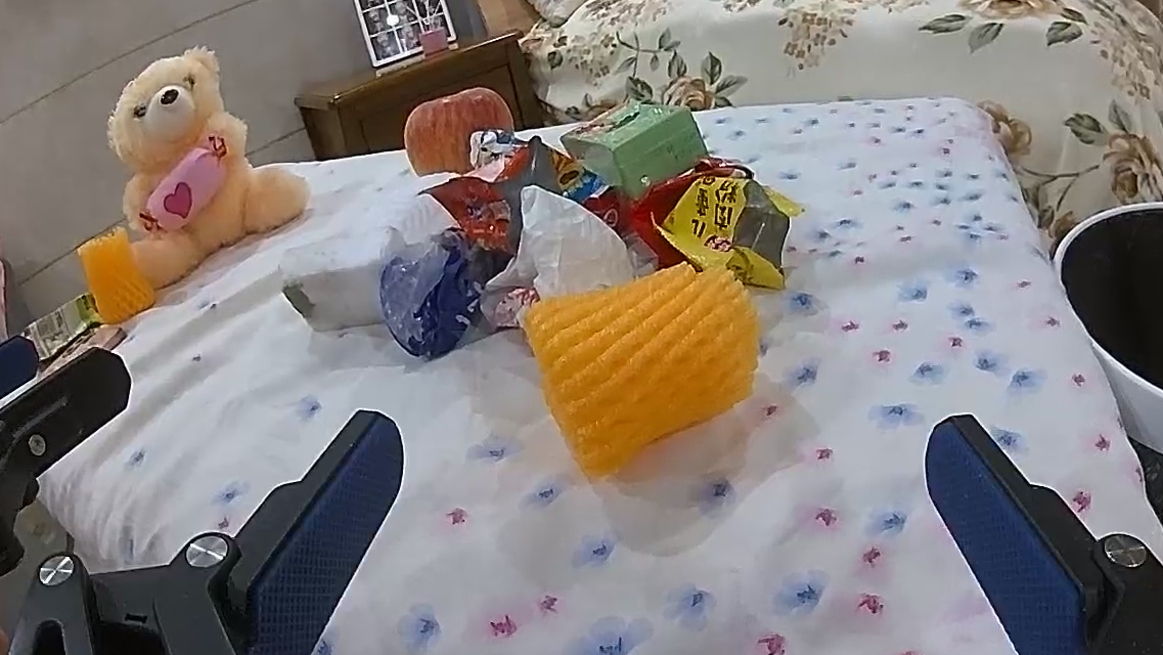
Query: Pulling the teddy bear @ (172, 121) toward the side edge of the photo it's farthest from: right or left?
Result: right
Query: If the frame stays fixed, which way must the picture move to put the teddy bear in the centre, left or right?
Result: right
